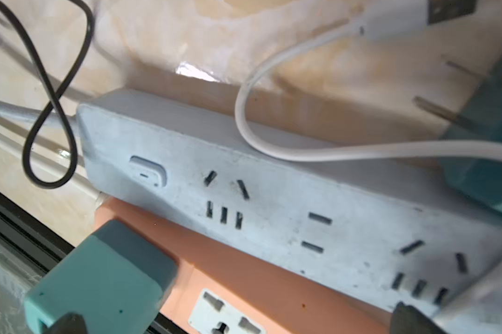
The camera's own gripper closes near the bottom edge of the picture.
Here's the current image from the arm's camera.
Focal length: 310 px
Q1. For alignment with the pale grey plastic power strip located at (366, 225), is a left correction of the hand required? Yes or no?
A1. no

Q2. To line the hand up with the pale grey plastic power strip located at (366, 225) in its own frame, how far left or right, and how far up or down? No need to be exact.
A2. right 4 centimetres, then up 2 centimetres

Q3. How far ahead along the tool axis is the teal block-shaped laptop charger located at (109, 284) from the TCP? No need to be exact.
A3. 3 centimetres

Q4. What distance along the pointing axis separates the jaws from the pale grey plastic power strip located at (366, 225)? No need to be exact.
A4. 2 centimetres

